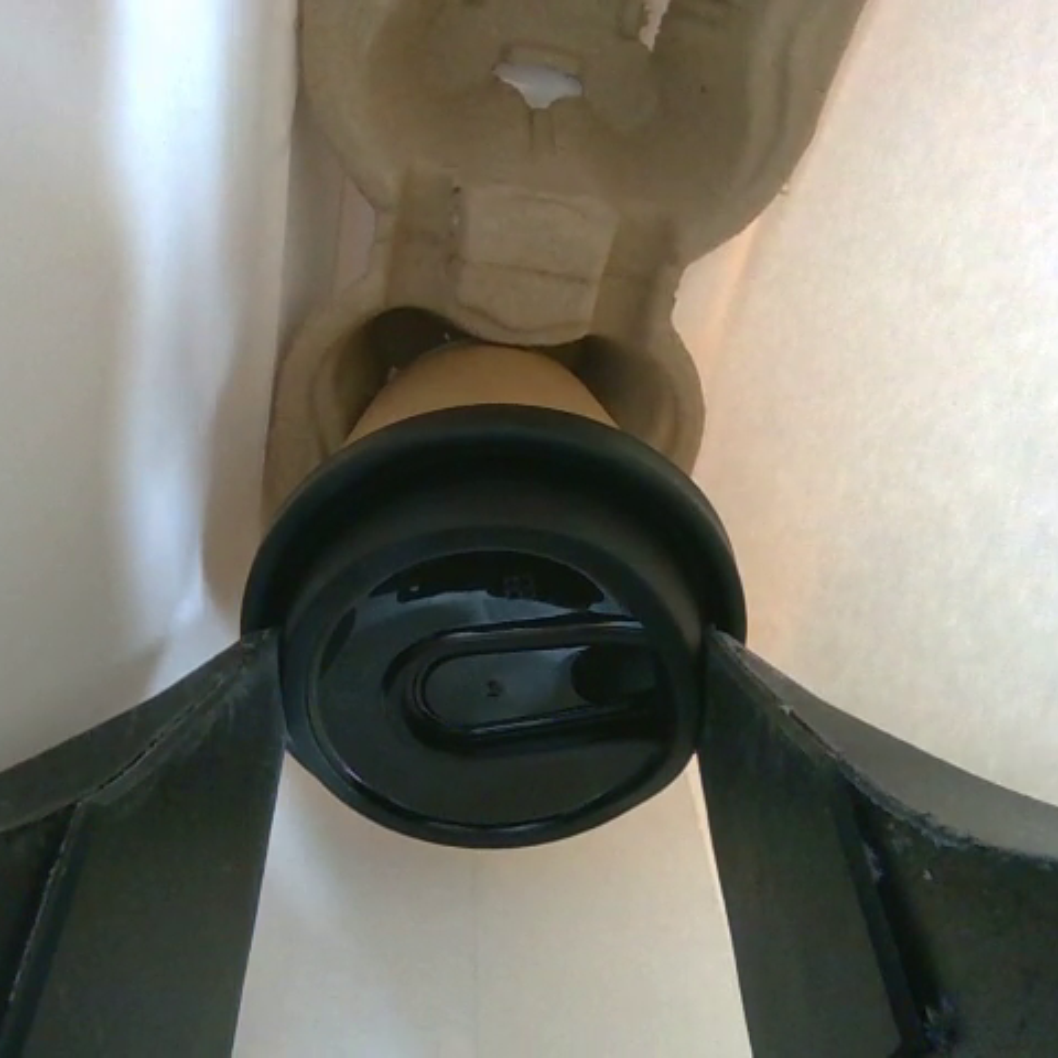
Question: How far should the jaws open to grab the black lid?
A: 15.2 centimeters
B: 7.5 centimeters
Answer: B

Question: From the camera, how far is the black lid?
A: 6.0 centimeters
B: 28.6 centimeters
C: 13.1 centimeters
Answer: C

